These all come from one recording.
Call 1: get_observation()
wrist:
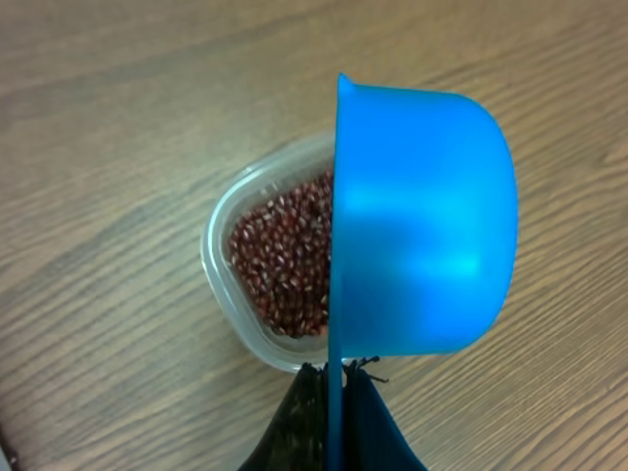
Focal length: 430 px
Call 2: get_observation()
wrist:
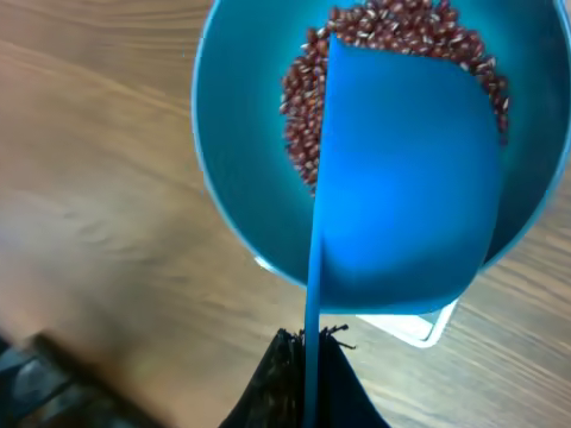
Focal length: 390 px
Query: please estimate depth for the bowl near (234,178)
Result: 21.4 cm.
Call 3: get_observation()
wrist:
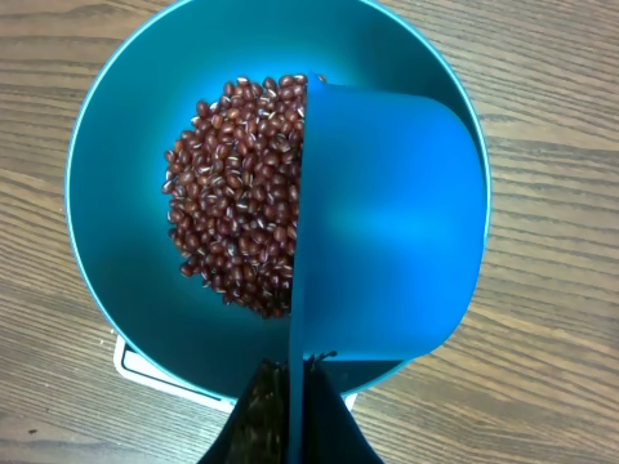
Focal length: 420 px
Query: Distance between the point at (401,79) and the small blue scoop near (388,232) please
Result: 11.0 cm.
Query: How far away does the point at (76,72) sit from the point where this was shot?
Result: 25.8 cm.
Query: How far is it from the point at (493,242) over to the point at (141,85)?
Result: 21.7 cm.
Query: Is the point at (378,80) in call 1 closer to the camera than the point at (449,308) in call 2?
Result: No.
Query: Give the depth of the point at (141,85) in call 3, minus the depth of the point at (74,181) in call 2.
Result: -26.0 cm.
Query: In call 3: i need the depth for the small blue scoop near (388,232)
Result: 9.5 cm.
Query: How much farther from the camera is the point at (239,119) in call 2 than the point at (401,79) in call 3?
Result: 3.8 cm.
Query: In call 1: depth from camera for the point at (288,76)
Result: 31.3 cm.
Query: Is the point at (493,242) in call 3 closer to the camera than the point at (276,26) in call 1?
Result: Yes.
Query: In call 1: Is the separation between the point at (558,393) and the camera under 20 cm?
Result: No.
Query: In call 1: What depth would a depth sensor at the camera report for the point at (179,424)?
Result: 27.7 cm.
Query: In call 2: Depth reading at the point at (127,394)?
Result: 48.2 cm.
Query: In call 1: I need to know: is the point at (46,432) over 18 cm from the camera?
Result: Yes.
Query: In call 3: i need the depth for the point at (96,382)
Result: 27.8 cm.
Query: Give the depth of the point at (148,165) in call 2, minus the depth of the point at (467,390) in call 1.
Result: 6.4 cm.
